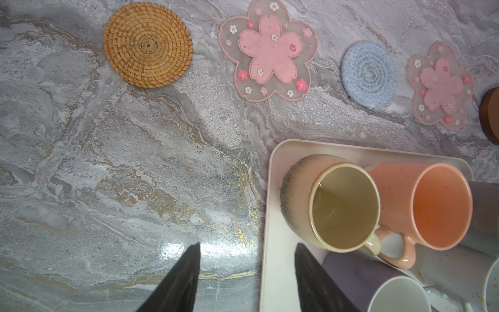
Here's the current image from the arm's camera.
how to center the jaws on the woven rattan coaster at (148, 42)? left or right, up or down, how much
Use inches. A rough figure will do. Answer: 5 in left, 4 in up.
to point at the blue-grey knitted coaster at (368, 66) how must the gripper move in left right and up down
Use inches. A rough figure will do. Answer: 8 in right, 3 in up.
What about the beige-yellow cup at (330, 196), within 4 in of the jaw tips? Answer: Nope.
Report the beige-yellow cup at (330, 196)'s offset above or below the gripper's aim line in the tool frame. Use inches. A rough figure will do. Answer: 3 in down.
